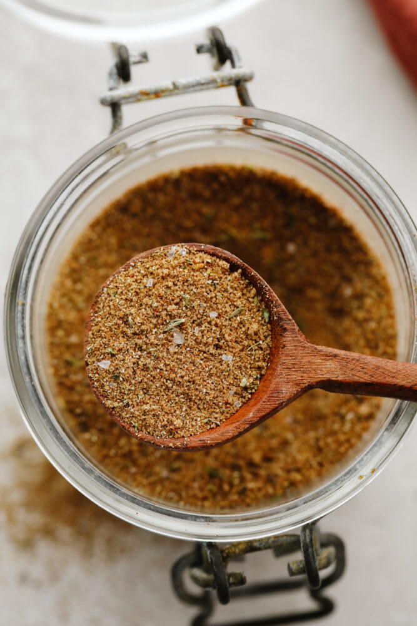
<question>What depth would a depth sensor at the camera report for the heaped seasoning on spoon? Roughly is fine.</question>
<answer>Roughly 6 inches from the viewpoint.</answer>
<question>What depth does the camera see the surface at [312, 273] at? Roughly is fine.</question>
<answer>Looks like 7 inches.</answer>
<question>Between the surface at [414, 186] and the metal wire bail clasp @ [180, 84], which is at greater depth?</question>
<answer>The surface at [414, 186], by depth.</answer>
